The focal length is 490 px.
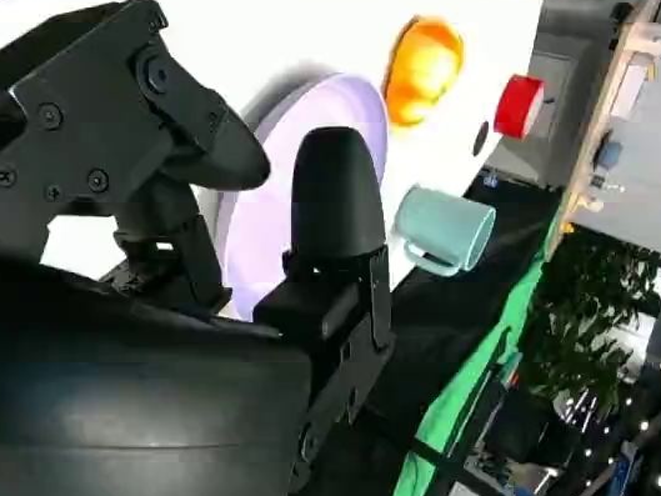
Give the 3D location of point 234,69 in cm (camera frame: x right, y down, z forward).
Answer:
(-5.3, -9.9, 26.8)

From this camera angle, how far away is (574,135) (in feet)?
7.31

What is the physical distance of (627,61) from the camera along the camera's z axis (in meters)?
1.86

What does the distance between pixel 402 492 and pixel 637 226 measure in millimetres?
2103

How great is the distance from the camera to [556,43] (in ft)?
6.88

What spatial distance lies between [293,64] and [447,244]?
1.022 ft

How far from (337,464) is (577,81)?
6.481 ft

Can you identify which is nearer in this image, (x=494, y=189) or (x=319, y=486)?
(x=319, y=486)

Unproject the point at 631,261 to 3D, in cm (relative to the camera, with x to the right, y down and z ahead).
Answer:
(227.5, 10.4, 372.5)

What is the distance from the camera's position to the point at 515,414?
3028 mm

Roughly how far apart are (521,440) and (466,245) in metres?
2.90

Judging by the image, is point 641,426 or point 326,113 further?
point 641,426

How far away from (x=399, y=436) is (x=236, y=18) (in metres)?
0.78

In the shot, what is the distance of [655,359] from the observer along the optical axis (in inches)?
169.19

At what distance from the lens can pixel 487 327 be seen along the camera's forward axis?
1.01 meters

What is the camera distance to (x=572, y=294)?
12.401 feet

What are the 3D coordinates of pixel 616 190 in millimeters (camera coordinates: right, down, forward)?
(1344, -271, 2315)

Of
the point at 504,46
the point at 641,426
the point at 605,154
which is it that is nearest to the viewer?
the point at 504,46

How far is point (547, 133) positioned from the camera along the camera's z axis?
229.9 centimetres

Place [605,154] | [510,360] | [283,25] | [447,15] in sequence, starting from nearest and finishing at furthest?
1. [283,25]
2. [447,15]
3. [510,360]
4. [605,154]

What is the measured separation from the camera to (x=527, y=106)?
29.26 inches

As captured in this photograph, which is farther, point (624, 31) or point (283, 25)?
point (624, 31)

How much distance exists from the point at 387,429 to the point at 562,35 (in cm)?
192.4
